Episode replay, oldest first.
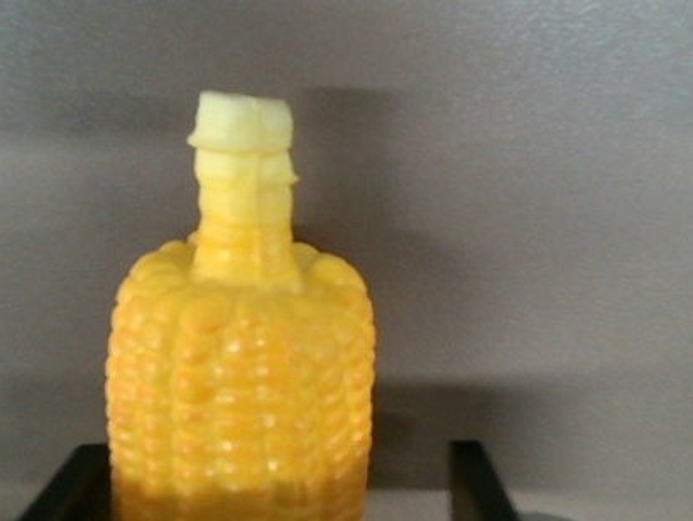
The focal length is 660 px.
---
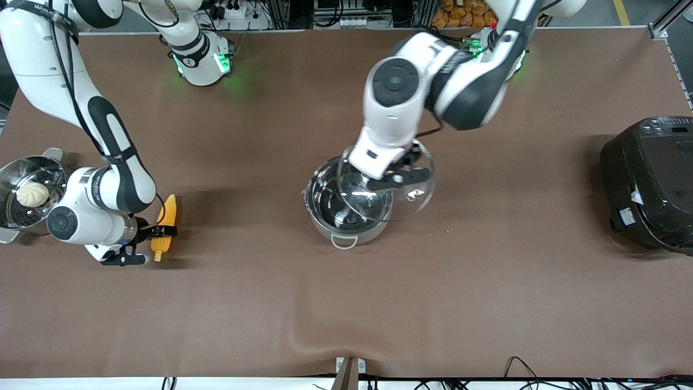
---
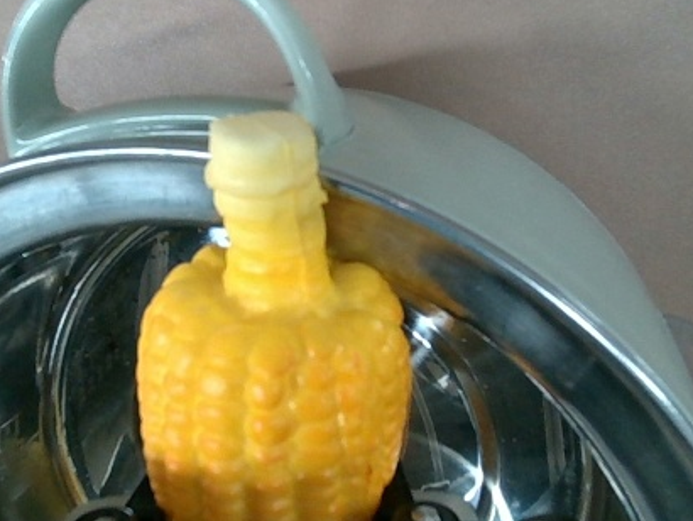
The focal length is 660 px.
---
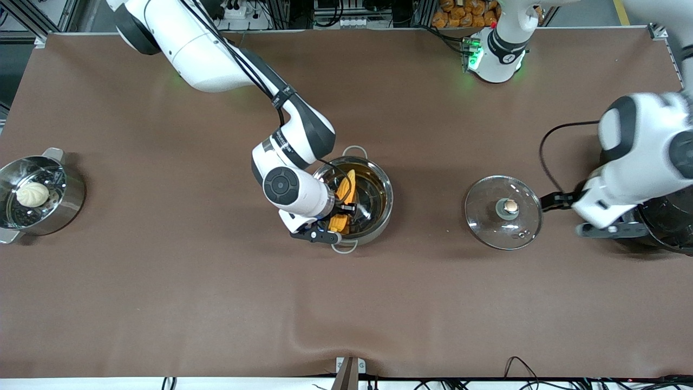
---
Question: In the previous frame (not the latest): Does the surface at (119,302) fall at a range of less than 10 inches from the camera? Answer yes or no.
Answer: Yes.

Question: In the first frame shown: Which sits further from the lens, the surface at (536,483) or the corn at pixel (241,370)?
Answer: The surface at (536,483).

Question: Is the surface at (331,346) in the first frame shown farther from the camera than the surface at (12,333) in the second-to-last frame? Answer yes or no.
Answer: No.

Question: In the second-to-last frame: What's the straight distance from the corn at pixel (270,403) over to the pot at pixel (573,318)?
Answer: ~2.2 inches.

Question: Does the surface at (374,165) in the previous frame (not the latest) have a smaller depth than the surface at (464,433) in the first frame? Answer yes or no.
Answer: Yes.

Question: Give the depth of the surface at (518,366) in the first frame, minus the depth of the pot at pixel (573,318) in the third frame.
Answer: 1.3 inches.

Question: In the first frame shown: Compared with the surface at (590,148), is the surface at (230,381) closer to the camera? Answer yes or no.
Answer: Yes.

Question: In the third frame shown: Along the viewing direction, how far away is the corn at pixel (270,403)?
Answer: ~4.4 inches.

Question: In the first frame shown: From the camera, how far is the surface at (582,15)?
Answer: ~5.0 inches.

